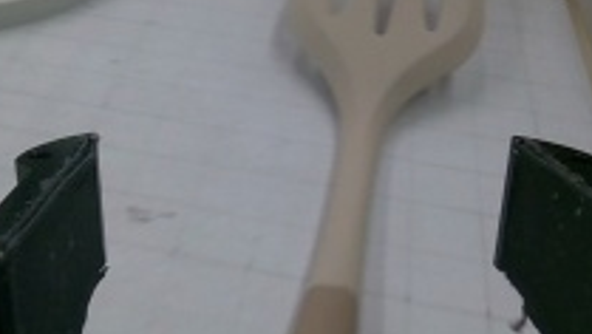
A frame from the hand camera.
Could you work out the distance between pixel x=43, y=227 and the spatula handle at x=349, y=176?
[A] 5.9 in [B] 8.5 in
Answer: A
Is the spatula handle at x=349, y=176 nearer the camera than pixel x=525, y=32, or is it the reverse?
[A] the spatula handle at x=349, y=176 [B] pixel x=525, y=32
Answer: A
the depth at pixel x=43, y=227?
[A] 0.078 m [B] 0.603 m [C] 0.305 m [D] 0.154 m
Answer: A
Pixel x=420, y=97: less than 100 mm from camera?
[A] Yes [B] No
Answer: B
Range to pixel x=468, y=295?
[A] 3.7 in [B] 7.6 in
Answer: B
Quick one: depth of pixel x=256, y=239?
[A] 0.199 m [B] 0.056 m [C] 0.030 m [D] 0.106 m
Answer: A
